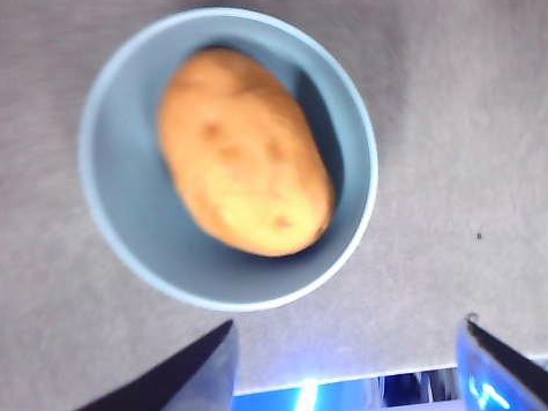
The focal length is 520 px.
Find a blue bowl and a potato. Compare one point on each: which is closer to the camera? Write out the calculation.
Blue bowl: at (141, 216), depth: about 23.4 cm
Potato: at (252, 179), depth: about 20.6 cm
Compare the depths: 20.6 < 23.4
Answer: potato
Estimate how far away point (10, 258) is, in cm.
28.8
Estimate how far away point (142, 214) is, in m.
0.234
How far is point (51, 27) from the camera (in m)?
0.256
